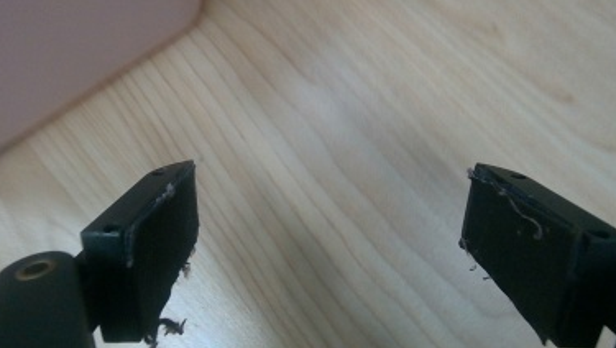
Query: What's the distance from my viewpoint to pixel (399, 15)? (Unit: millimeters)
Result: 186 millimeters.
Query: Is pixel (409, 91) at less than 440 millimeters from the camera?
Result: Yes.
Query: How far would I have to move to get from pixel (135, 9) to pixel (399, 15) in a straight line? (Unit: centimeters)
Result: 12.8 centimeters.
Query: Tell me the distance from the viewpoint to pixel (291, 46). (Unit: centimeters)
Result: 17.5 centimeters.
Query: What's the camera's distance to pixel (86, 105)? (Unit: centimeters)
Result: 15.7 centimeters.
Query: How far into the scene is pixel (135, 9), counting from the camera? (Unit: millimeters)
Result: 145 millimeters.
